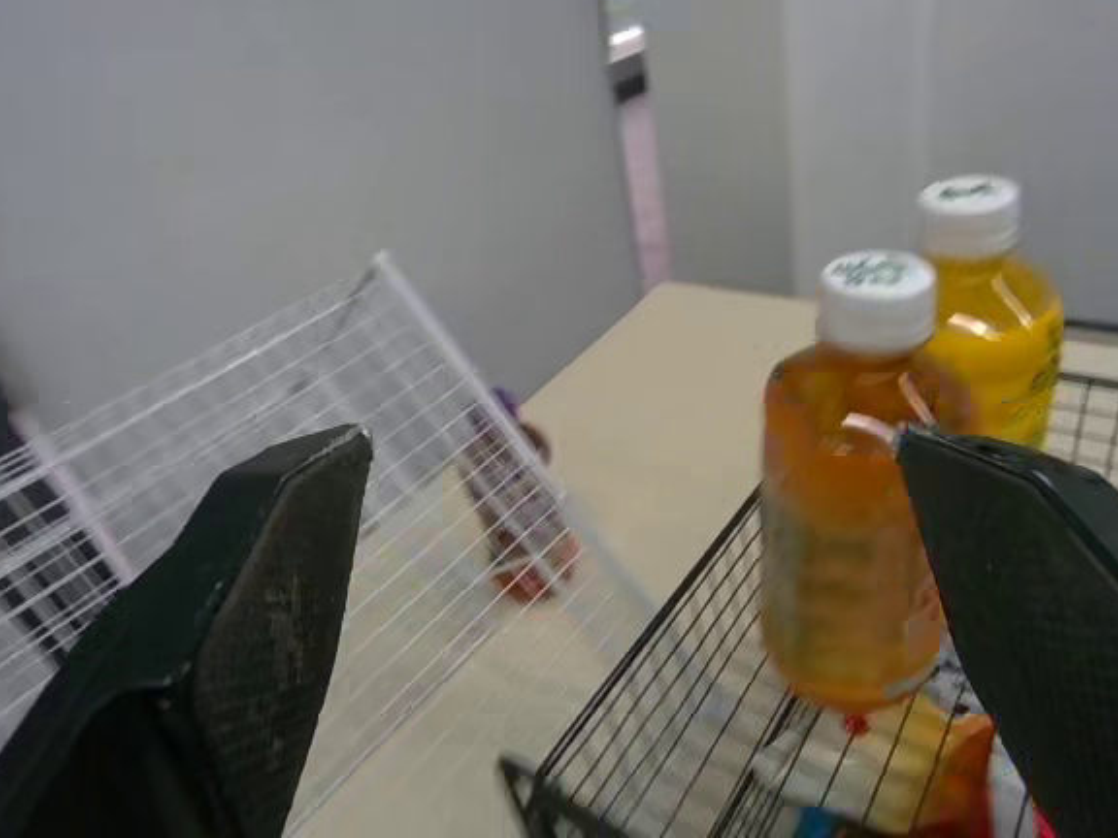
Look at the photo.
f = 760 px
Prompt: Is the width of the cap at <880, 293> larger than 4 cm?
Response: No.

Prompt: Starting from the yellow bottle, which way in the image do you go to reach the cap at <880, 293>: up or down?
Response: up

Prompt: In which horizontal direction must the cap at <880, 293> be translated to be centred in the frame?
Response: left

